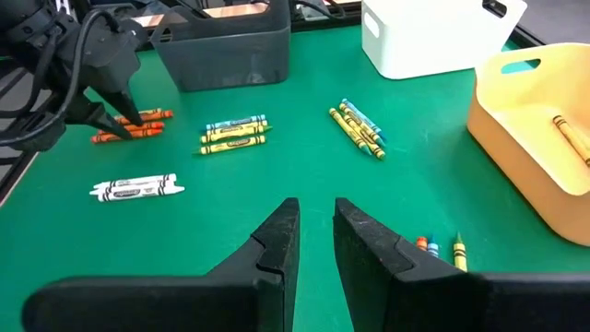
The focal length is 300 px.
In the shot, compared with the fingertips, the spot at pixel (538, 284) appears lower.
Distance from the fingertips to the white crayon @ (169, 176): 0.272 m.
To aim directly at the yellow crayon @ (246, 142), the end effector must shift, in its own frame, down.
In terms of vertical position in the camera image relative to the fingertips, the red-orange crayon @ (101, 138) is further up.
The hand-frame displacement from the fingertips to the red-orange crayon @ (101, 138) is 0.262 m to the left, 0.049 m down and 0.285 m forward.
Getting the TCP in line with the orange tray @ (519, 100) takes 0.262 m to the right and 0.003 m up.
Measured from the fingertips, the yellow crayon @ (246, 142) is 0.268 m away.
